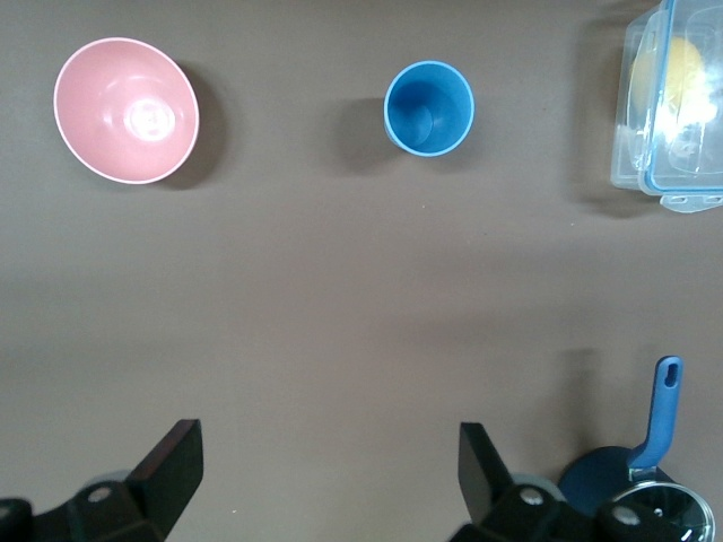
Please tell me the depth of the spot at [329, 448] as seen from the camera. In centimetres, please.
58.0 centimetres
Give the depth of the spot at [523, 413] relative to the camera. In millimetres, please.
594 millimetres
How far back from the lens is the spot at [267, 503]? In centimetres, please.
59.0 centimetres
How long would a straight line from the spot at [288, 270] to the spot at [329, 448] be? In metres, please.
0.248 metres
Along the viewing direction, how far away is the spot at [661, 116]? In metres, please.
0.447 metres
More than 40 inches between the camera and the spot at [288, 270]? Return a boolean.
False
